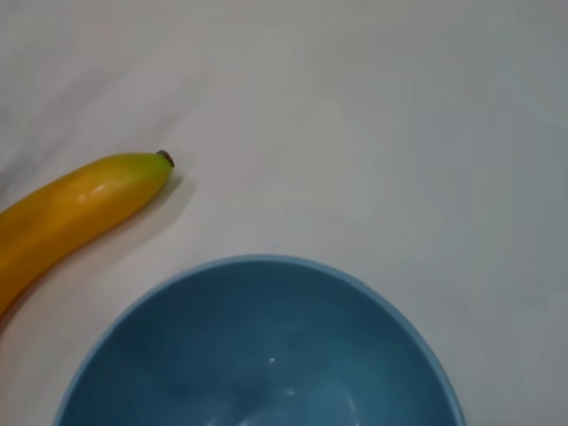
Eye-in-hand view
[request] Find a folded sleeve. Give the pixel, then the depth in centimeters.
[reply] no folded sleeve visible
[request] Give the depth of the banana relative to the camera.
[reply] 31.5cm
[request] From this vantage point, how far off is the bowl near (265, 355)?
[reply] 25.2cm
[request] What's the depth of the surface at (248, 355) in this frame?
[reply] 25.1cm
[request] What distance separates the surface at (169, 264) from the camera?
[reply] 32.1cm
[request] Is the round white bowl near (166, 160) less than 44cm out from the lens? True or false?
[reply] round white bowl not found
